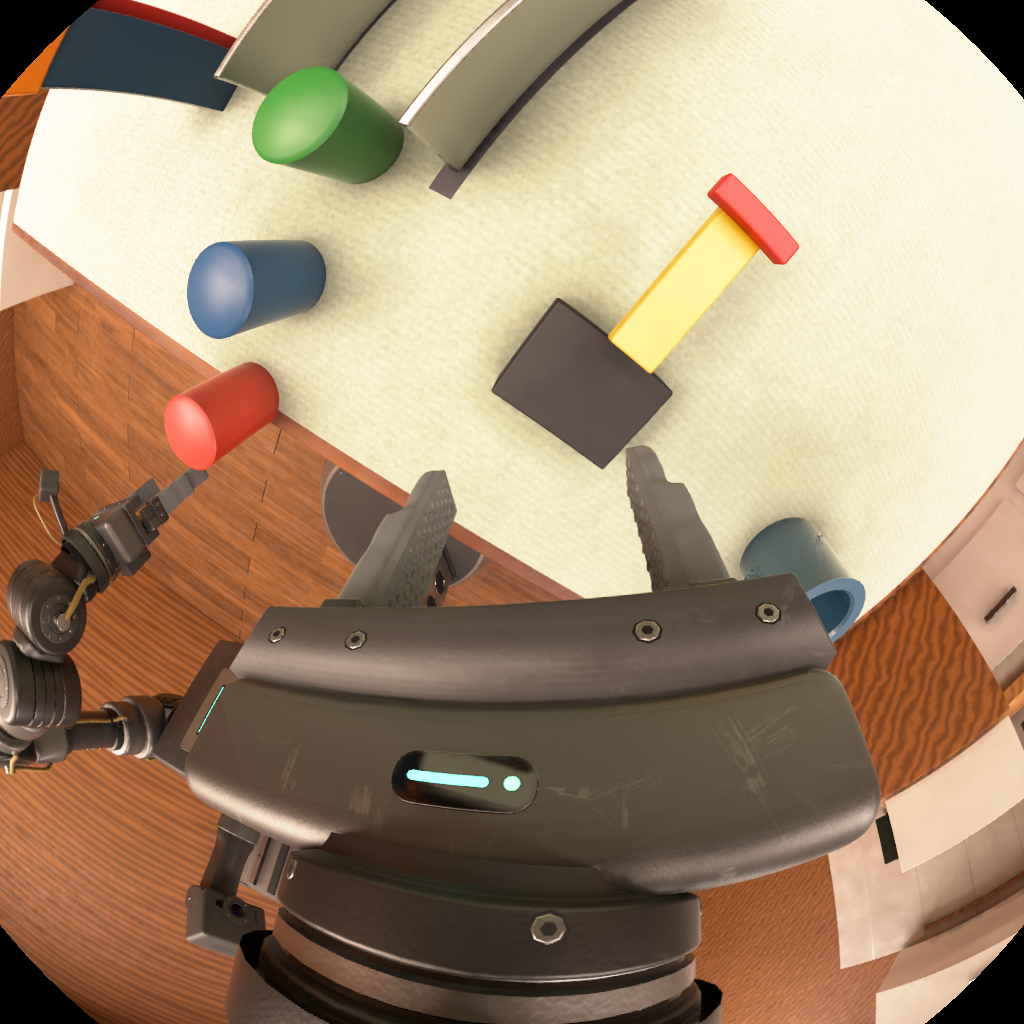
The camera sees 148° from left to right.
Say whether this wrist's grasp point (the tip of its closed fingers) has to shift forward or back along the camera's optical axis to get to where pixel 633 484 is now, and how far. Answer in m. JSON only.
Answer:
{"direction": "back", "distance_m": 0.027}

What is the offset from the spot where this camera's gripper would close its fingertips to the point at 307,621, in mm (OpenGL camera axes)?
(-52, -35, 80)

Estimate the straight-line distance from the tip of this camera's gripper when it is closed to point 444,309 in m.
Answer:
0.160

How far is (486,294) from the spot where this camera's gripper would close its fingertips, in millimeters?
154

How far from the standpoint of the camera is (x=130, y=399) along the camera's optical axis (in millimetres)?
1139

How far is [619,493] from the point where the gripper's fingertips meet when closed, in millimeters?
170

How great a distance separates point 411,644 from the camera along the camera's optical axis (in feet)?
0.208

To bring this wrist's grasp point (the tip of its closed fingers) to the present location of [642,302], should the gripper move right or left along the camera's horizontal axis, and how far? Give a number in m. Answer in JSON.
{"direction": "right", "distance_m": 0.053}

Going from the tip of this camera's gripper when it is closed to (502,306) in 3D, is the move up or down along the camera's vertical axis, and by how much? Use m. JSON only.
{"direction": "up", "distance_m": 0.122}

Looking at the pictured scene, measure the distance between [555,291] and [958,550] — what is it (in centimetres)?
214.6

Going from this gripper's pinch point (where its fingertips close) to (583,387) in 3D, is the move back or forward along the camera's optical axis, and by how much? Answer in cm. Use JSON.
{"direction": "forward", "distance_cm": 7.5}

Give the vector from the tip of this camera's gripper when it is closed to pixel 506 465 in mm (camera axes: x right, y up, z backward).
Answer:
(-14, 23, -149)

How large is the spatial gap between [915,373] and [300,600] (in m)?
2.084

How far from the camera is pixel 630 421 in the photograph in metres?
0.235

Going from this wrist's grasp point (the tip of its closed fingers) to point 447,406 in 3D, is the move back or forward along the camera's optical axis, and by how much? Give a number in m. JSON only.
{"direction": "forward", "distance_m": 0.126}

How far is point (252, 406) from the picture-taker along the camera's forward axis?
25.0cm

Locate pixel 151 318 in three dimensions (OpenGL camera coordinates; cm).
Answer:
(-35.2, 18.9, -23.9)

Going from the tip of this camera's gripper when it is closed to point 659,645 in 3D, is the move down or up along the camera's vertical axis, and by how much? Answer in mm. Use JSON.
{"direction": "down", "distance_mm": 32}

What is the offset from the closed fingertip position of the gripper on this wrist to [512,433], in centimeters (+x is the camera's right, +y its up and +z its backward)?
(-0.9, 4.5, -13.4)

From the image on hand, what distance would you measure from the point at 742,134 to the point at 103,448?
2.637 meters
